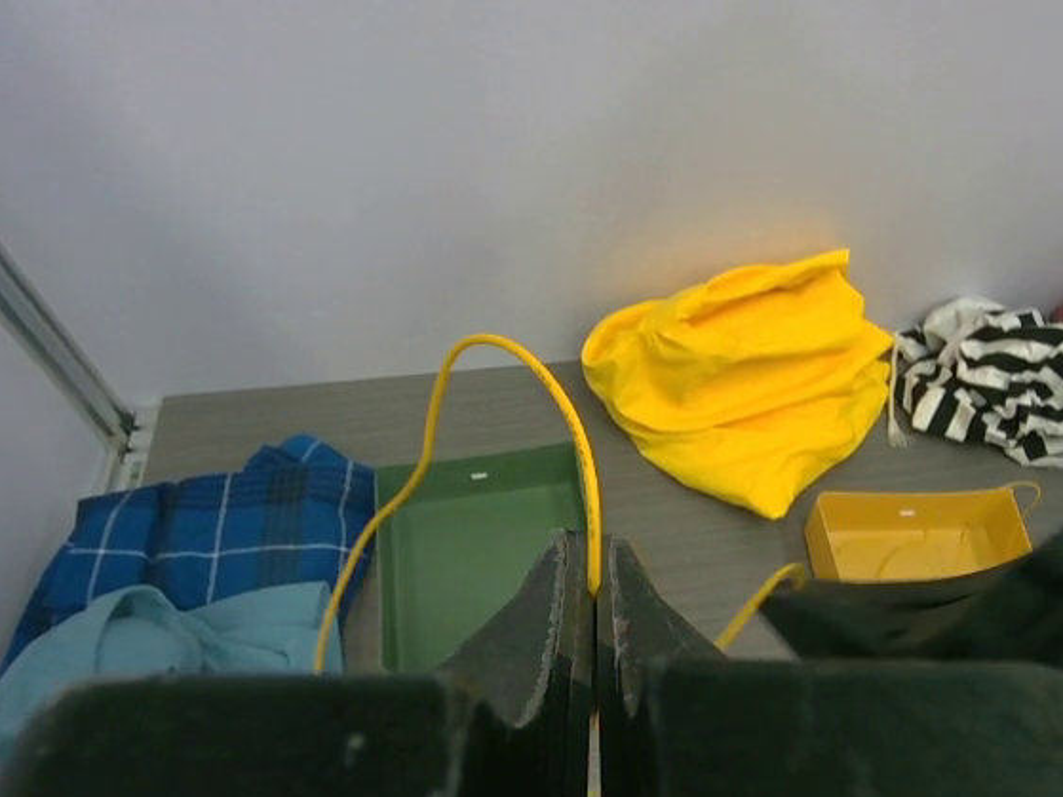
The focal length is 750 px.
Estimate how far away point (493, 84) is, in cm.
57.6
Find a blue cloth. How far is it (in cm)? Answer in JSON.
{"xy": [223, 533], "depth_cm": 63.2}
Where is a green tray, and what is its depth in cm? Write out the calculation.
Location: (464, 541)
Edge pixels: (382, 618), (561, 444)
Span in pixels = sqrt((561 - 382)^2 + (618 - 444)^2) = 250 px
Actual span: about 22.0 cm
Distance = focal length * actual span / span in pixels = 750 * 22.0 / 250 = 66.0 cm
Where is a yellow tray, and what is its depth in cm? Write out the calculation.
Location: (862, 533)
Edge pixels: (807, 538), (1025, 531)
Span in pixels = sqrt((1025 - 807)^2 + (538 - 531)^2) = 218 px
Actual span: about 19.4 cm
Distance = focal length * actual span / span in pixels = 750 * 19.4 / 218 = 66.7 cm
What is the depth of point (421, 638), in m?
0.645
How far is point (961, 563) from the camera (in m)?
0.704
